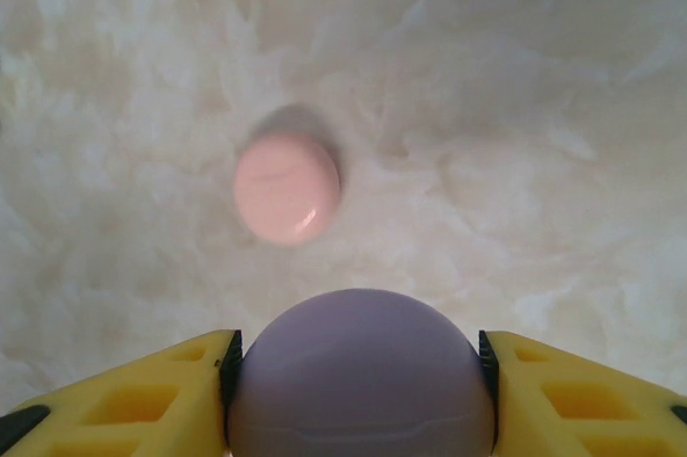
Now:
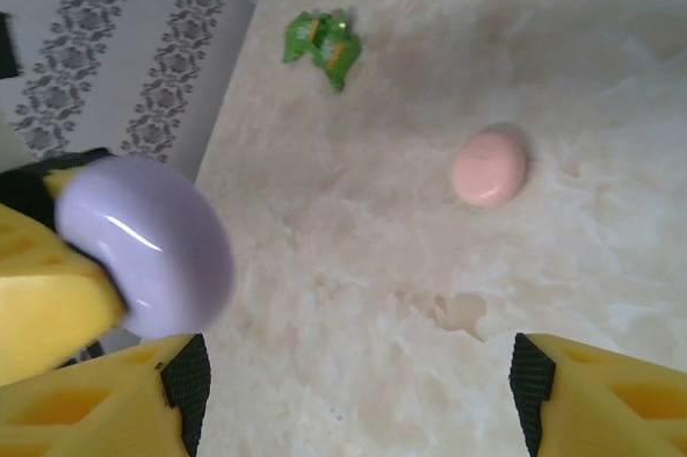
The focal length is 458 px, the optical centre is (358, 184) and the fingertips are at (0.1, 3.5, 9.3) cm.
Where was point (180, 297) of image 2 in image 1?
out of view
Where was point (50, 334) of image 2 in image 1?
out of view
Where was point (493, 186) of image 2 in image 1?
[308, 210]
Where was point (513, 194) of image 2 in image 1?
[334, 206]
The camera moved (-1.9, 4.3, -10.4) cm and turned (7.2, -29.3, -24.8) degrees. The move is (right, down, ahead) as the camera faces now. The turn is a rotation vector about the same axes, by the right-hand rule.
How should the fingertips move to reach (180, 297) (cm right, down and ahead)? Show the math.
Match in image 1: out of view, so can't triangulate
Depth by eye ≈ 10.1 cm
Right of the camera = (x − centre x) × depth ÷ focal length = (180 − 358) × 10.1 ÷ 458 = -3.9 cm
Down from the camera = (y − centre y) × depth ÷ focal length = (297 − 184) × 10.1 ÷ 458 = 2.5 cm
Offset = (right, down, depth) − fingertips = (-3.9, 2.5, 10.1) − (0.1, 3.5, 9.3) = (-4.0, -1.0, 0.8) cm
Between the fingers? maybe
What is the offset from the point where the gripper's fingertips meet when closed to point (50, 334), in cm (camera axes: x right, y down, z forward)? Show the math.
Match in image 1: out of view, so can't triangulate
Depth by eye ≈ 10.4 cm
Right of the camera = (x − centre x) × depth ÷ focal length = (50 − 358) × 10.4 ÷ 458 = -7.0 cm
Down from the camera = (y − centre y) × depth ÷ focal length = (334 − 184) × 10.4 ÷ 458 = 3.4 cm
Offset = (right, down, depth) − fingertips = (-7.0, 3.4, 10.4) − (0.1, 3.5, 9.3) = (-7.1, -0.1, 1.1) cm
Between the fingers? no
